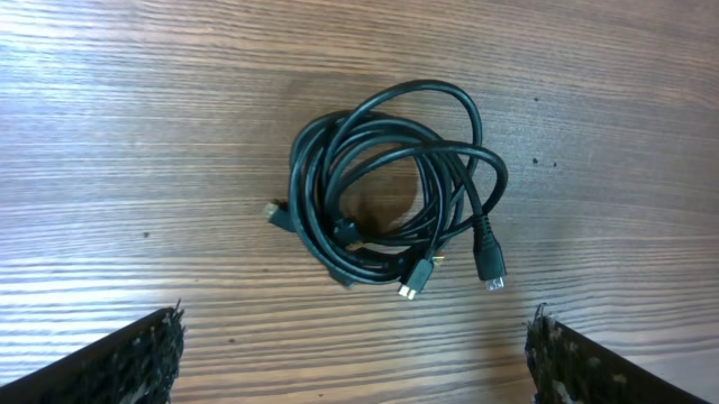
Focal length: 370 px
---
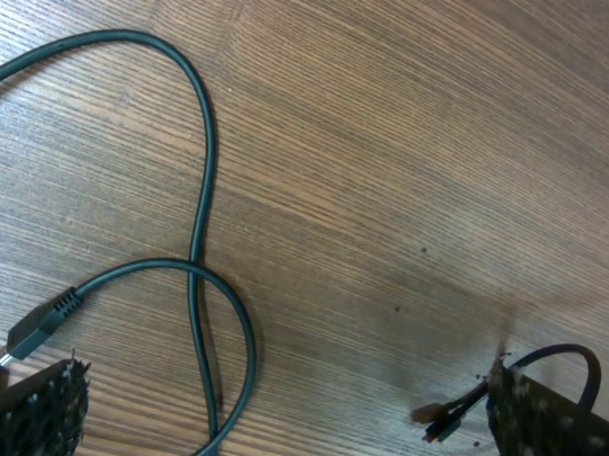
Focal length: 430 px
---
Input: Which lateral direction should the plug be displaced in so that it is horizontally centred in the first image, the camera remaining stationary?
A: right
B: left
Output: B: left
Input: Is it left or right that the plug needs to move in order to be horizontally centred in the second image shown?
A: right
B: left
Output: A: right
